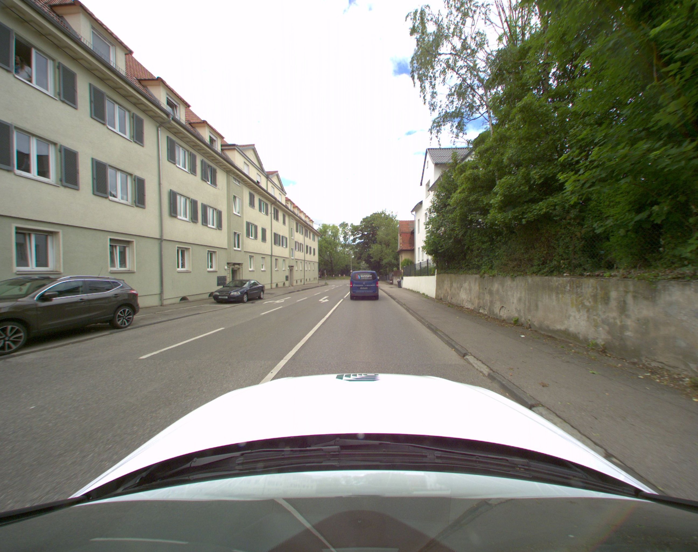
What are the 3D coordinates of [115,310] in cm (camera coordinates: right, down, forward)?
(-694, 103, 759)

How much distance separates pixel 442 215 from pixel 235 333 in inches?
428

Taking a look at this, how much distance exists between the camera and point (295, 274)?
130 feet

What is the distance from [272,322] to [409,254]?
3164 cm

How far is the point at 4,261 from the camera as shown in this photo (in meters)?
7.67

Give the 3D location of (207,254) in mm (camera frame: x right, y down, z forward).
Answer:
(-9982, -1382, 17806)

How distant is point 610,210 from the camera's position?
4.99 m

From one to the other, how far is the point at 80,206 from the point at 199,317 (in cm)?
576

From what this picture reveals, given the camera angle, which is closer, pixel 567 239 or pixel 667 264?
pixel 667 264

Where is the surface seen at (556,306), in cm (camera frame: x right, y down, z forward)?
(465, 72, 598)

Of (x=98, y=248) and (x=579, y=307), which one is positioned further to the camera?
(x=98, y=248)

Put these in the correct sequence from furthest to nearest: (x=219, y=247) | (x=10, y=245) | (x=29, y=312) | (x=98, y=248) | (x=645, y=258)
(x=219, y=247), (x=98, y=248), (x=10, y=245), (x=29, y=312), (x=645, y=258)

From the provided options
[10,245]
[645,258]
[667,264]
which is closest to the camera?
[667,264]

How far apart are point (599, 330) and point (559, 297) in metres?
1.12

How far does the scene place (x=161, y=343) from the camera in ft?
20.8

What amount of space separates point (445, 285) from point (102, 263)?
51.3 ft

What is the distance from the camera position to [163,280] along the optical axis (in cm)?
1370

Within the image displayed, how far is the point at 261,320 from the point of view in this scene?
9.52m

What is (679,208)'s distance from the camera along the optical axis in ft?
14.5

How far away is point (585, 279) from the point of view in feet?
17.1

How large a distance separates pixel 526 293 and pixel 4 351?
472 inches

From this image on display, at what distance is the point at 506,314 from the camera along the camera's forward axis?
8.11 metres

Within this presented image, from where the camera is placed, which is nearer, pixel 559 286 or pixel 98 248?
pixel 559 286
